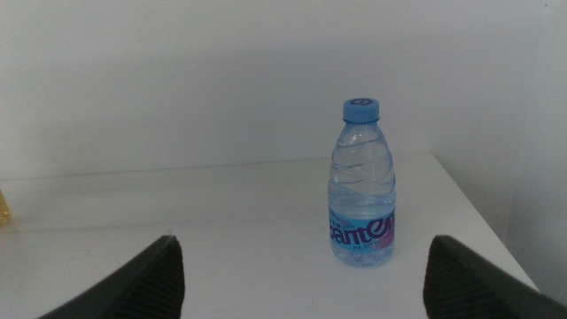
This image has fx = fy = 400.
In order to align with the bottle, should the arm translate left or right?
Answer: Right
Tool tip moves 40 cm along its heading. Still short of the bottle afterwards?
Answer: Nope
